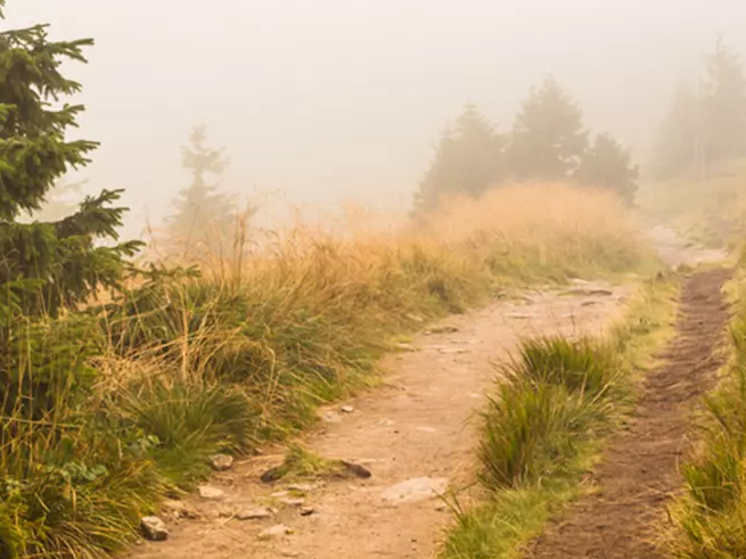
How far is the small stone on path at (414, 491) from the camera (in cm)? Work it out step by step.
Opposite edges: (380, 494), (447, 487)
Physical size ≈ 37.7 cm
Size in pixels = √((447 − 380)² + (494 − 487)²) = 67 px
Focal length ≈ 900 px
Distance = focal length × physical size ÷ size in pixels = 900 × 37.7 ÷ 67 = 506.4 cm
